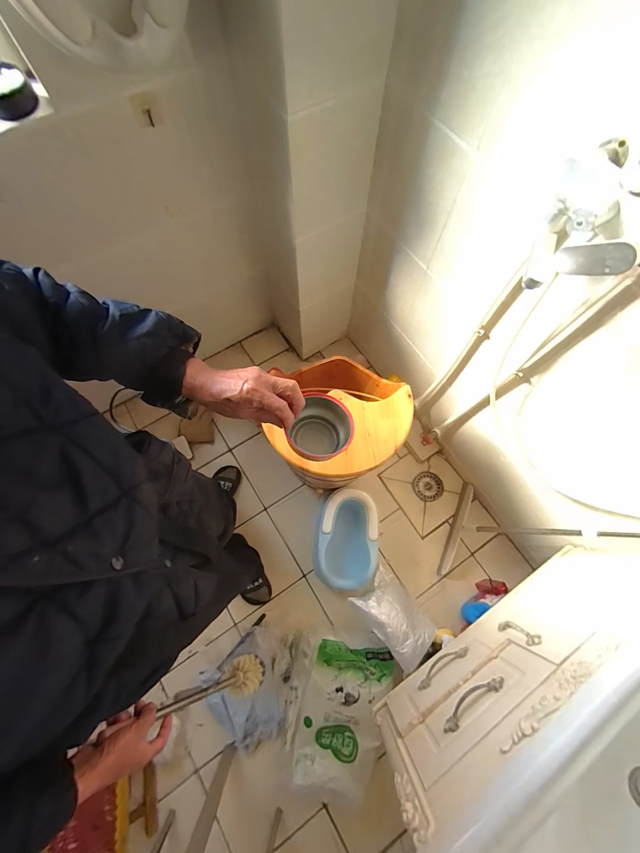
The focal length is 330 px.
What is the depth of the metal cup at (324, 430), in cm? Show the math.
Edges: (337, 400), (306, 458)
True span ~ 9.9 cm
Span in the image = sqrt((337 - 306)**2 + (458 - 400)**2) = 66 px
Distance = focal length * true span / span in the image = 330 * 9.9 / 66 = 49.5 cm
